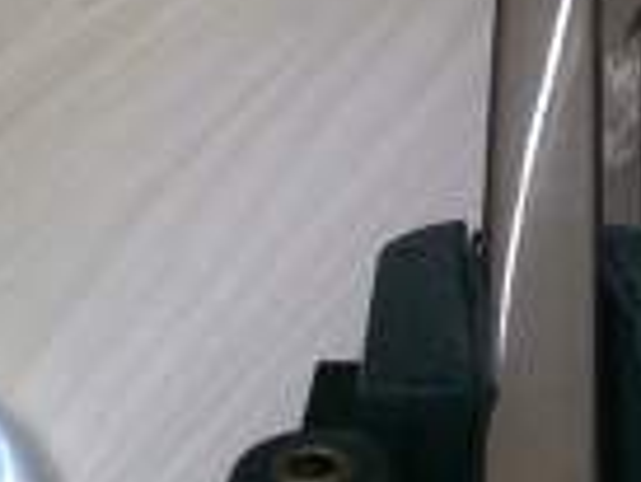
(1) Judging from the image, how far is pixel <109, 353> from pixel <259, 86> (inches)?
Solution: approximately 3.1 inches
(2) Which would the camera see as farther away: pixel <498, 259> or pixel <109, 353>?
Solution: pixel <109, 353>
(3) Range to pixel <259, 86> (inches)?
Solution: approximately 10.4 inches
